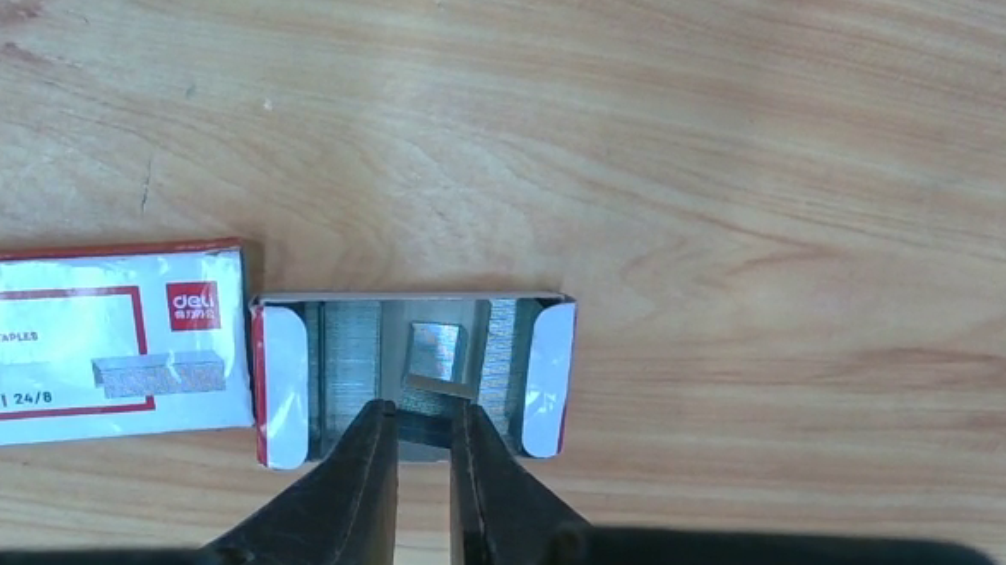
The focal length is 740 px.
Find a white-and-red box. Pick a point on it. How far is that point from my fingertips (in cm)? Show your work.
Where the fingertips would meet: at (391, 427), depth: about 14.9 cm
White-and-red box: at (82, 341), depth: about 14.6 cm
Ahead = object depth - fingertip depth = 14.6 - 14.9 = -0.3 cm
Right of the fingertips: about -6.2 cm
Down from the fingertips: about -1.7 cm
Straight-line distance = sqrt(ahead^2 + right^2 + down^2) = sqrt((-0.3)^2 + (-6.2)^2 + (-1.7)^2) = 6.4 cm
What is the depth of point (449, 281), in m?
0.166
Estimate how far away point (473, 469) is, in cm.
10.4
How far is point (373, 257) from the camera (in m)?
0.162
